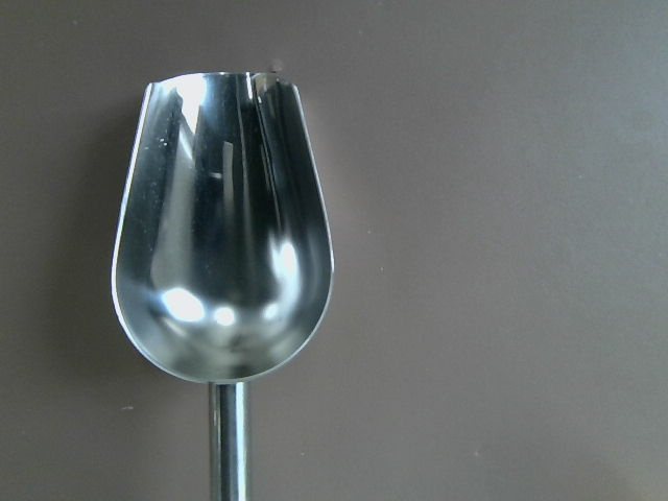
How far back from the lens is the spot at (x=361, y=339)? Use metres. 0.267m or so.
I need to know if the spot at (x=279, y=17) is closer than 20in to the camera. yes
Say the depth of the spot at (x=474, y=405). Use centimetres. 27.2cm, roughly.
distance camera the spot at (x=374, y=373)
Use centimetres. Roughly 26.9cm from the viewpoint.
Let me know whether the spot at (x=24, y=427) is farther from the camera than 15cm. yes
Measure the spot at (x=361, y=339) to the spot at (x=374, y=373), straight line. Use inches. I'd say 0.8in.
